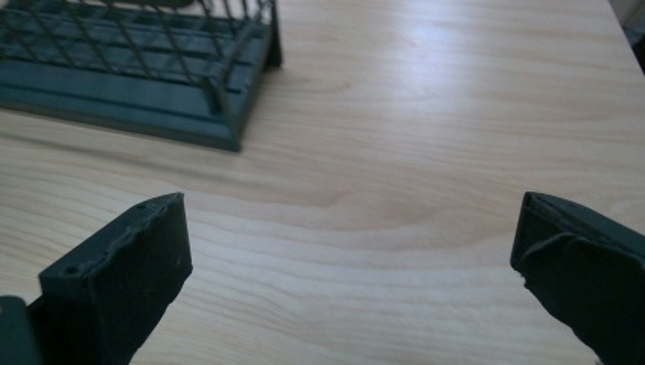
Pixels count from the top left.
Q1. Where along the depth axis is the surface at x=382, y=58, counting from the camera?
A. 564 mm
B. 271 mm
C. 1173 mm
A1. B.

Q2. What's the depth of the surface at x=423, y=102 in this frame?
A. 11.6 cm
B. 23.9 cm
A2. B.

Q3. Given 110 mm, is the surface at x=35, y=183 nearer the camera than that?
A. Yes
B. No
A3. B.

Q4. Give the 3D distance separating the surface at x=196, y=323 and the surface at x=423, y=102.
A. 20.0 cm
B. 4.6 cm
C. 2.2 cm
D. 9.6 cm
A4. A.

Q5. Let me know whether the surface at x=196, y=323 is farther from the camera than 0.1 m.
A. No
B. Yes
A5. B.

